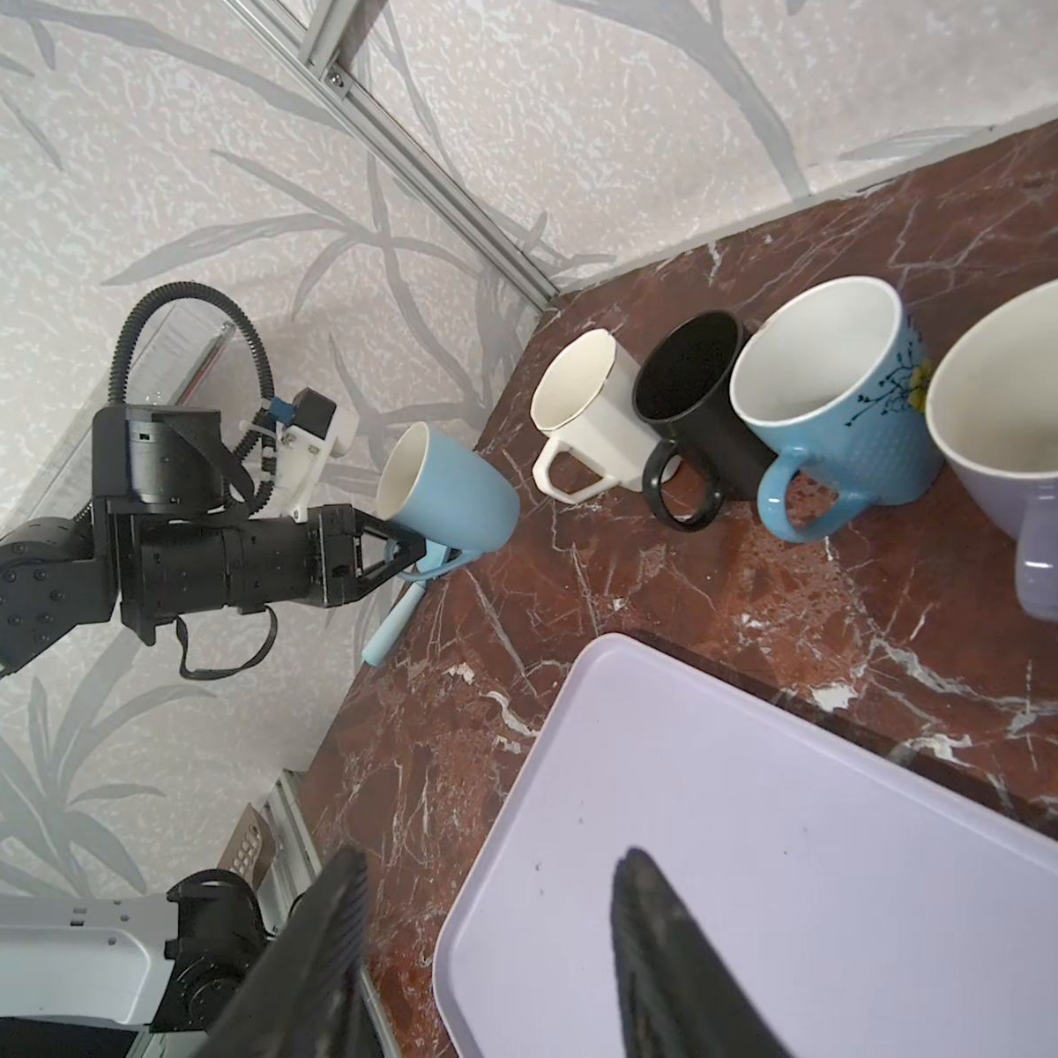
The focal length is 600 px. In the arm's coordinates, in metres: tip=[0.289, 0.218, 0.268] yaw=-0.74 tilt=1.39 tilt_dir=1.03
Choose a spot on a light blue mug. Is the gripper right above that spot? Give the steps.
Light blue mug: at (450, 499)
Where the gripper would land: below the image
Offset right in the image: about -0.157 m
Offset up in the image: about 0.326 m
Image right, in the arm's axes = (cos(yaw), sin(yaw)) = (cos(-0.74), sin(-0.74)) = (0.738, -0.674)
Image up, in the arm's axes = (-sin(yaw), cos(yaw)) = (0.674, 0.738)
Move = offset right * image right + offset up * image up = -0.157 * (0.738, -0.674) + 0.326 * (0.674, 0.738) = (0.104, 0.346) m
Goal = tip + move = (0.289, 0.218) + (0.104, 0.346) = (0.393, 0.564) m
Length of the move = sqrt(0.104^2 + 0.346^2) = 0.361 m
Lined up (within 0.02 m)? 0.361 >= 0.02, so no
